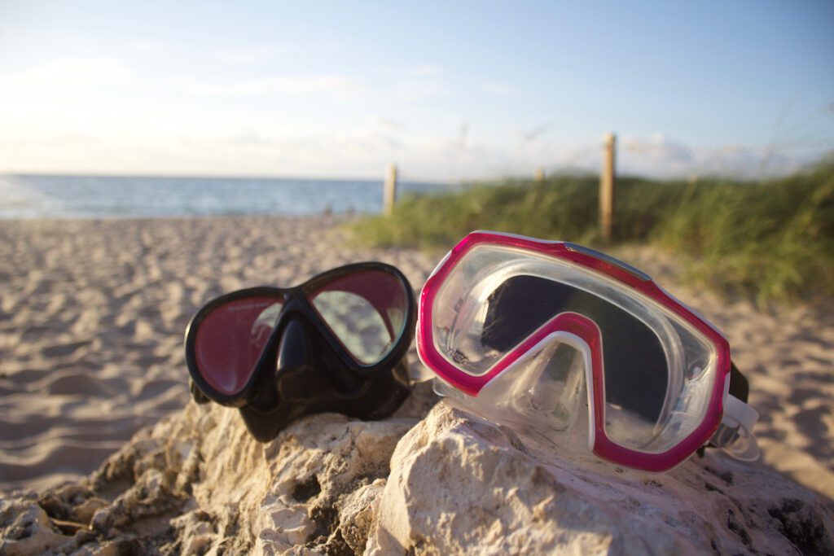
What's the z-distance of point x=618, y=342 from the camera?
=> Close to 38.5 centimetres.
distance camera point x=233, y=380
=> Its depth is about 43.6 centimetres.
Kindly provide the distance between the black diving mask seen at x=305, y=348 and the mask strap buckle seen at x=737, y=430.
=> I get 25.4 centimetres.
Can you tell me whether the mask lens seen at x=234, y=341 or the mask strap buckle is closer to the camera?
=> The mask strap buckle, by the look of it.
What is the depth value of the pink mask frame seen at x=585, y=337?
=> About 36.2 centimetres.
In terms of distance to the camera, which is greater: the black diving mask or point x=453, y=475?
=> The black diving mask, it's more distant.
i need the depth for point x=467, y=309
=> Roughly 40.5 centimetres from the viewpoint.
